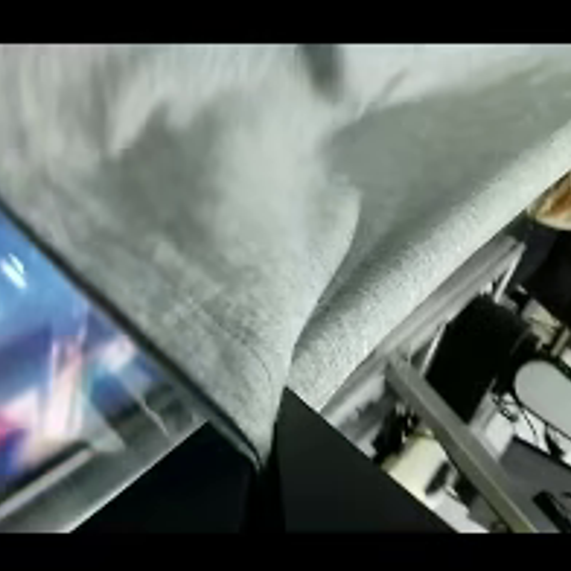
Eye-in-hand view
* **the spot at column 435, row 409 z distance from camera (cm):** 65.0
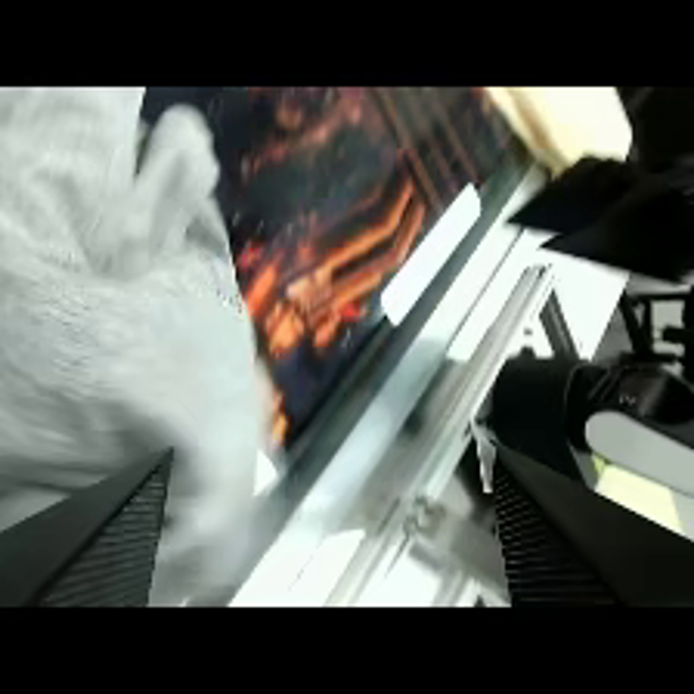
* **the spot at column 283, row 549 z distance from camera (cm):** 51.7
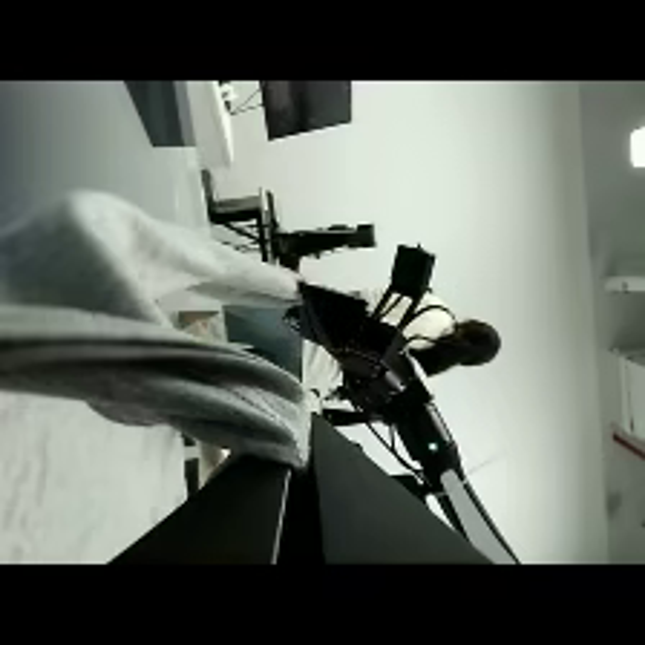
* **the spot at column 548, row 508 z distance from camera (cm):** 538.7
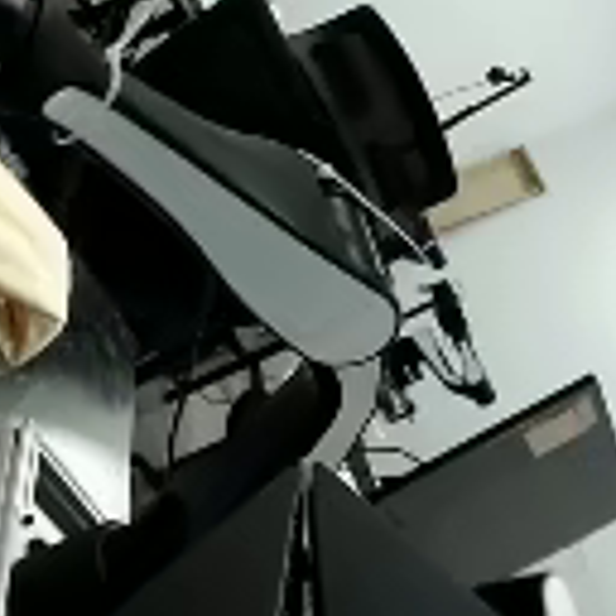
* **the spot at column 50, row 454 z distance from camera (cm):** 91.7
